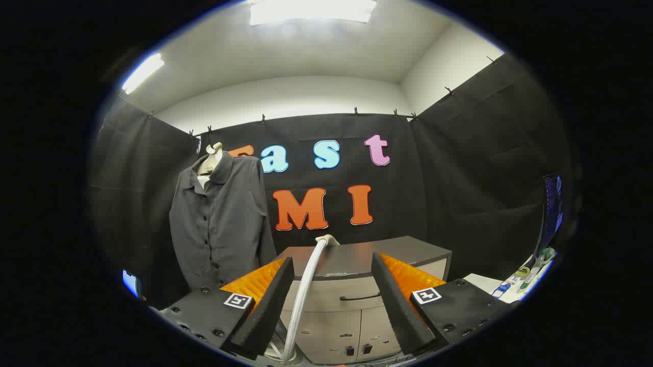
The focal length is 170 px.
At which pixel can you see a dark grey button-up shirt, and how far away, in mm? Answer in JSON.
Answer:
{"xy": [220, 225], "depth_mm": 466}

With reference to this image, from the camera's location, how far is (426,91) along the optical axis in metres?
1.450

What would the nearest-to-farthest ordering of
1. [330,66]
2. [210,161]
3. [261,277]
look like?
[261,277] → [210,161] → [330,66]

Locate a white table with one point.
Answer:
[490,283]

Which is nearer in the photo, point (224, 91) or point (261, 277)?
point (261, 277)

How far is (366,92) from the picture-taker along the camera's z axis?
1908mm

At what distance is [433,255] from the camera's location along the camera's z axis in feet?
1.266

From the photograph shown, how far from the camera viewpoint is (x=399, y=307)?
66mm

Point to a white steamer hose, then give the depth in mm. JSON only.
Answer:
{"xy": [305, 291], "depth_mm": 335}

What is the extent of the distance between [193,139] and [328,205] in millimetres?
1489

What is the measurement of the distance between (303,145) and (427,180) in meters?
1.041

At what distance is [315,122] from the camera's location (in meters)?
1.269

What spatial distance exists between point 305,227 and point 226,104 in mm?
2211

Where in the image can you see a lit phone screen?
[130,282]

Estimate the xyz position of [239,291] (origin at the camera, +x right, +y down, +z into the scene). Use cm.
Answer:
(-6.1, 7.6, 7.7)

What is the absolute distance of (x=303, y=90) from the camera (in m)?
1.830

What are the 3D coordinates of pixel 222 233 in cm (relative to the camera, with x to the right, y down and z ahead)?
(-36.9, 16.9, 45.7)

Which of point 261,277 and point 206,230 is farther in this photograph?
point 206,230

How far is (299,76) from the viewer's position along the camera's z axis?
6.139ft

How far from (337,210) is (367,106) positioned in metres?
1.607

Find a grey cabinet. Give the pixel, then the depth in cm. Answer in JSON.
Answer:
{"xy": [357, 296], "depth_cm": 36.8}

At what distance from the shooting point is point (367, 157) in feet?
4.052

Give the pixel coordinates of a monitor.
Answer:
(552, 209)
